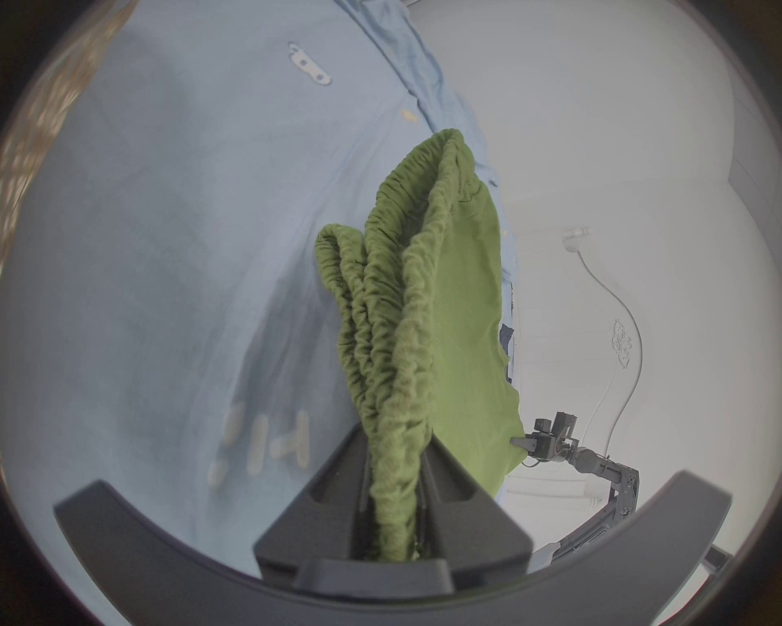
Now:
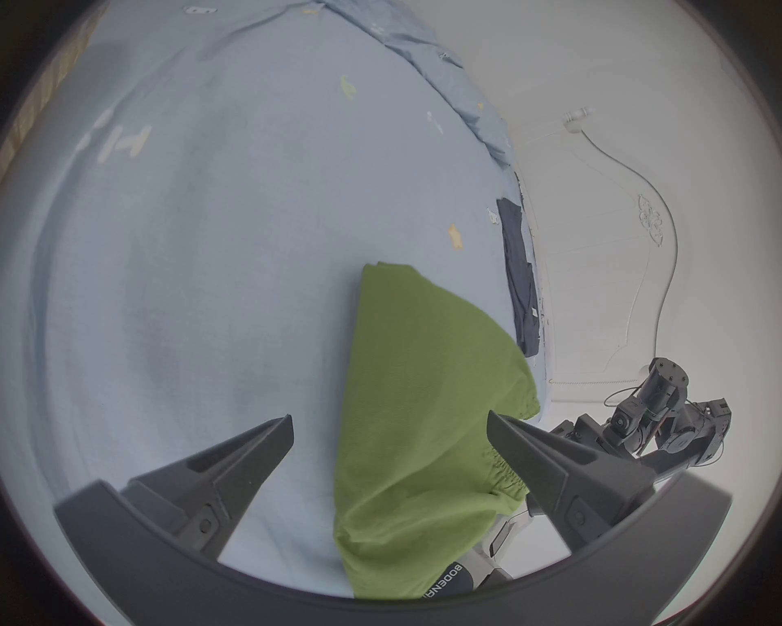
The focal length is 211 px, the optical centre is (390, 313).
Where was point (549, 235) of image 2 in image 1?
[528, 345]
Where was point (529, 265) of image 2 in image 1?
[509, 381]
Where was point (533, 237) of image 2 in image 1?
[514, 344]
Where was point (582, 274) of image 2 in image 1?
[551, 385]
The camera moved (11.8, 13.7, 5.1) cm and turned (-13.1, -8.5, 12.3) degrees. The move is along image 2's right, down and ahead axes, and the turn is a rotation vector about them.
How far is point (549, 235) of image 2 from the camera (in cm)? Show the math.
Same point in image 1: (528, 345)
Lens distortion: too large to triangulate
Depth by eye: about 77.2 cm
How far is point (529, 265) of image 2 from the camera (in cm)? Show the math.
Same point in image 1: (509, 381)
Lens distortion: too large to triangulate
Depth by eye: about 58.5 cm
